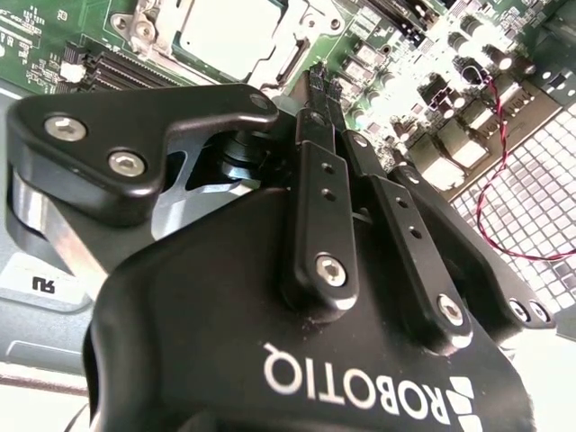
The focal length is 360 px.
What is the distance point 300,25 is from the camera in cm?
17.3

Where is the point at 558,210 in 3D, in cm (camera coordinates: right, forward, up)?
(12.4, 16.2, 0.2)

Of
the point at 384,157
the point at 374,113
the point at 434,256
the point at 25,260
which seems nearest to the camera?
the point at 434,256

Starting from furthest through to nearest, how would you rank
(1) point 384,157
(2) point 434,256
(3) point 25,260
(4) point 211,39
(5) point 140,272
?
1. (1) point 384,157
2. (4) point 211,39
3. (3) point 25,260
4. (2) point 434,256
5. (5) point 140,272

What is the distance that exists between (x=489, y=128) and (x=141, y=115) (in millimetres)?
195

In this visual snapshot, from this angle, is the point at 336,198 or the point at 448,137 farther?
the point at 448,137

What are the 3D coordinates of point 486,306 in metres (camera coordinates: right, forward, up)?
(0.047, 0.084, -0.022)

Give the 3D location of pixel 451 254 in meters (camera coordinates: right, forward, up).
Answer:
(0.044, 0.097, -0.011)

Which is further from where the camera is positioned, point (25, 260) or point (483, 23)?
point (483, 23)

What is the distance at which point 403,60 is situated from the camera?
18.9 centimetres

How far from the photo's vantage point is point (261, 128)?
0.325ft

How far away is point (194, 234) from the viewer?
2.54 inches

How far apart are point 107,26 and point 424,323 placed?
19.0cm

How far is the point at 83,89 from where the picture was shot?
7.09 inches

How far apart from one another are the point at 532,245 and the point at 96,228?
0.180m

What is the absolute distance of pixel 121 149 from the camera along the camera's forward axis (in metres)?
0.067

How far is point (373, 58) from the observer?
0.599ft

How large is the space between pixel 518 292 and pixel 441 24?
0.138 meters

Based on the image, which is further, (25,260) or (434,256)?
(25,260)

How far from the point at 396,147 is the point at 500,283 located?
152 millimetres

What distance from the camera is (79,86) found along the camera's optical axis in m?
0.179

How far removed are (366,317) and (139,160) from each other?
0.052 metres

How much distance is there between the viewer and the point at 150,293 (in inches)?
2.05
